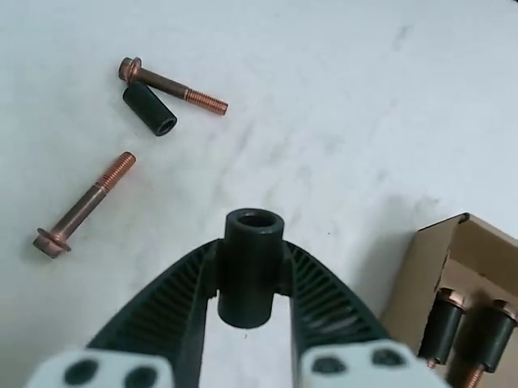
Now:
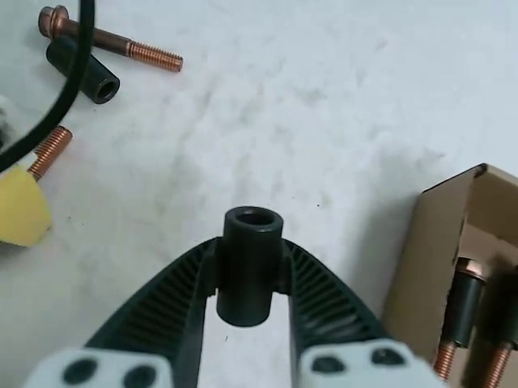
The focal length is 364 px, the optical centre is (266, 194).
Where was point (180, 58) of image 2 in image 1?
[226, 104]
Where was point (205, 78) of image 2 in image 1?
[244, 122]
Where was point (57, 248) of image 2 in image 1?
[117, 250]
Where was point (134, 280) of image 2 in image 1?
hidden
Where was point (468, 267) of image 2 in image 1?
[450, 297]
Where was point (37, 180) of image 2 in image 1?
[106, 193]
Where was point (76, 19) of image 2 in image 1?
[147, 69]
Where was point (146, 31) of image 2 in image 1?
[200, 81]
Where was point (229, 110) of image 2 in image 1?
[261, 149]
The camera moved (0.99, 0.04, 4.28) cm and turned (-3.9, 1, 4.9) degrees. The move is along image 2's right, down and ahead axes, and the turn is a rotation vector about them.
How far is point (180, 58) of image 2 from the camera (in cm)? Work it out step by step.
Match in image 1: (226, 104)
Lens distortion: small
With the camera's turn undone = (226, 104) rotated by (3.9, -1, -4.9) degrees = (210, 81)
Disparity in x = 210 - 180 = 30 px
Pixels from centre = 210 - 266 = -56 px
Depth = (focal length * move right - pixels from centre * move ahead) / disparity = (364 * 0.99 - (-56) * 4.28) / 30 = (360.36 - (-239.68)) / 30 = 600.04 / 30 = 20.0 cm
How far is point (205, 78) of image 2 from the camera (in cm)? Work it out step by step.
Match in image 1: (244, 122)
Lens distortion: small
With the camera's turn undone = (244, 122) rotated by (3.9, -1, -4.9) degrees = (230, 98)
Disparity in x = 230 - 205 = 25 px
Pixels from centre = 230 - 266 = -36 px
Depth = (focal length * move right - pixels from centre * move ahead) / disparity = (364 * 0.99 - (-36) * 4.28) / 25 = (360.36 - (-154.08)) / 25 = 514.44 / 25 = 20.6 cm
